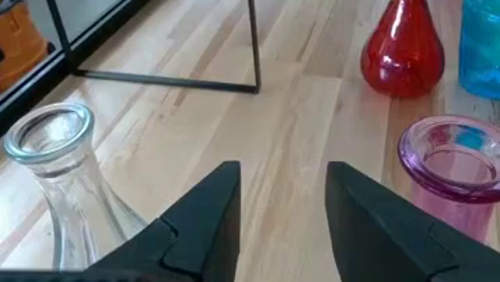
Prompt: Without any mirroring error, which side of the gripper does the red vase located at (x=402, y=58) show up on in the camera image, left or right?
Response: right

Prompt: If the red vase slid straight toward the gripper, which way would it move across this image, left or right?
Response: left

